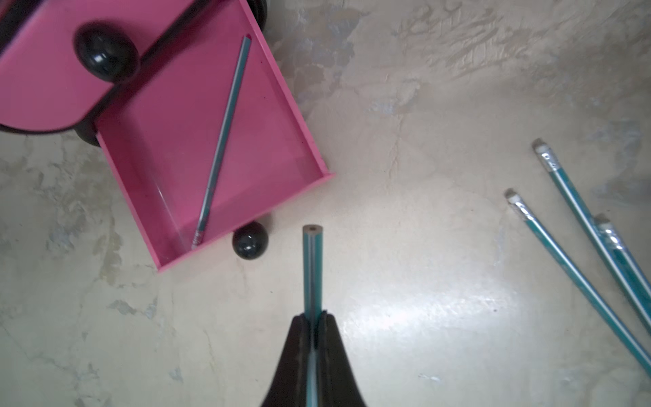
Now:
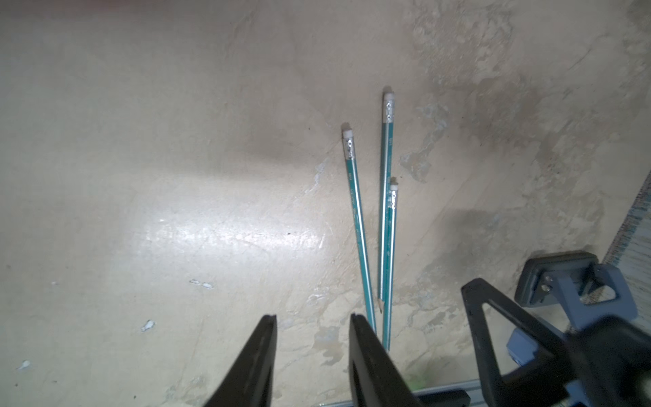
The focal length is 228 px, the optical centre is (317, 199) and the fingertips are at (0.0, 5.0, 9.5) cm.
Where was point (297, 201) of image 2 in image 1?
[490, 276]
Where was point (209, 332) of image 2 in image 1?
out of view
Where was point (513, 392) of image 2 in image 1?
out of view
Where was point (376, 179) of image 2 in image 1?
[574, 225]
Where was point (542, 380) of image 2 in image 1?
out of view
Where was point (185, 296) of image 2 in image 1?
[419, 392]
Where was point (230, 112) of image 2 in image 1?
[404, 226]
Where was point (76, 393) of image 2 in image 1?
out of view
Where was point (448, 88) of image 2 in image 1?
[612, 101]
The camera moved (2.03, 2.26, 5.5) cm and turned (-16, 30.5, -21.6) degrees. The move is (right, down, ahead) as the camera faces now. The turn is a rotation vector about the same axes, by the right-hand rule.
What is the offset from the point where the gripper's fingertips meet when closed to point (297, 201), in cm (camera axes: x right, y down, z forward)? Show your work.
In image 1: (490, 276)
Lens distortion: small, but non-square pixels can throw off triangulation
Depth by eye ≈ 16.6 cm
Right of the camera = (x - centre x) × depth / focal length = (297 - 317) × 16.6 / 228 = -1.5 cm
Down from the camera = (y - centre y) × depth / focal length = (201 - 199) × 16.6 / 228 = 0.1 cm
From the fingertips = (right, down, depth) - fingertips = (-1.5, 0.1, 16.6) - (0.0, 5.0, 9.5) = (-1.5, -4.9, 7.1) cm
Would the fingertips close on that exact spot? no
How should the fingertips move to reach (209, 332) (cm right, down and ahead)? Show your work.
In image 1: out of view, so can't triangulate
Depth by eye ≈ 18.2 cm
Right of the camera ≈ -8.6 cm
Down from the camera ≈ 10.0 cm
From the fingertips = (right, down, depth) - fingertips = (-8.6, 10.0, 18.2) - (0.0, 5.0, 9.5) = (-8.6, 5.0, 8.7) cm
Would the fingertips close on that exact spot? no
